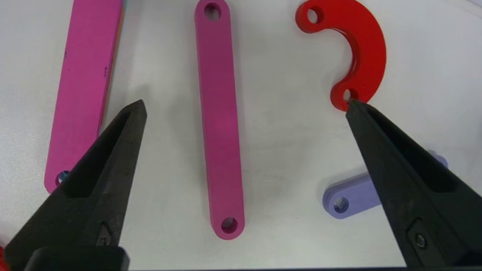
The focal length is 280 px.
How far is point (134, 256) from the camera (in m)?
0.15
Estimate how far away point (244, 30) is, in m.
0.15
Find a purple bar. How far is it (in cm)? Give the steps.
Location: (351, 198)
Opposite edges: (342, 181), (355, 214)
Size in the image = sqrt((355 - 342)^2 + (214 - 181)^2) = 35 px
Physical size: about 2.1 cm
Distance = focal length * physical size / size in the image = 280 * 2.1 / 35 = 16.8 cm
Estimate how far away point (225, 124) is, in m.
0.15
